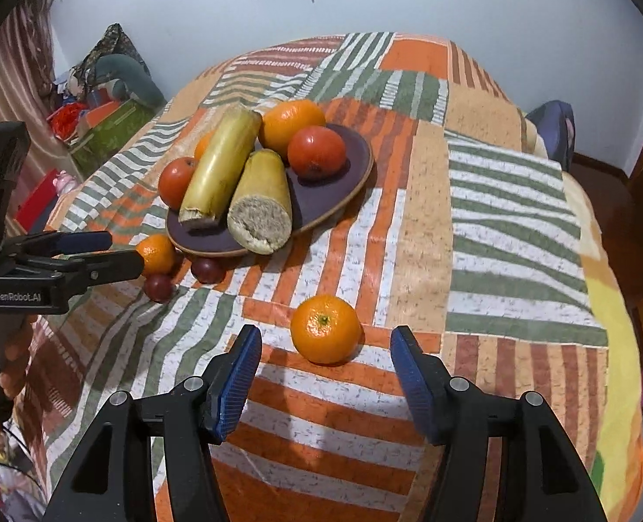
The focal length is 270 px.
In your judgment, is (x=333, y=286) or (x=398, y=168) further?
(x=398, y=168)

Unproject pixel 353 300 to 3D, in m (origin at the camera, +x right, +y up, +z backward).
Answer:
(0.018, -0.023, -0.151)

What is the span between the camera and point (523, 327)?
117mm

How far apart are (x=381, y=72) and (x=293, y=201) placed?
1.002ft

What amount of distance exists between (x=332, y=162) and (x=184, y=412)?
0.185 metres

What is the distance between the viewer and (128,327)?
154 mm

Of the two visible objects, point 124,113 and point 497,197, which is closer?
point 497,197

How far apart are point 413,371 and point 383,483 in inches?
2.27

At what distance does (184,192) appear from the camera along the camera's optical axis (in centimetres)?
20.4

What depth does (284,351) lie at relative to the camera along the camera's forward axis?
13.7cm

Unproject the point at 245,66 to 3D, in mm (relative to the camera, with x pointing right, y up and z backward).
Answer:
(-146, 375, -404)

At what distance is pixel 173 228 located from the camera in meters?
0.205

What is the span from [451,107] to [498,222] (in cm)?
22.7

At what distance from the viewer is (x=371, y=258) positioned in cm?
16.0

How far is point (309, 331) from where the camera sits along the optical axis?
0.395 ft

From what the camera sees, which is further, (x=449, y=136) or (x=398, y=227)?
(x=449, y=136)

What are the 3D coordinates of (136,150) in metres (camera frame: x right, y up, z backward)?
(-0.324, 0.196, -0.362)

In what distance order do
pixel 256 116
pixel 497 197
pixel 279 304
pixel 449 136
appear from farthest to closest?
1. pixel 449 136
2. pixel 256 116
3. pixel 497 197
4. pixel 279 304

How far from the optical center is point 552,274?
0.435ft

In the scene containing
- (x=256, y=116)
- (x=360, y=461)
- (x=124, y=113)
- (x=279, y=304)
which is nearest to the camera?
(x=360, y=461)

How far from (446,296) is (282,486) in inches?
5.10

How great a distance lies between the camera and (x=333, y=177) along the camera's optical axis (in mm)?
207

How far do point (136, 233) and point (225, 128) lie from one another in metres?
0.150
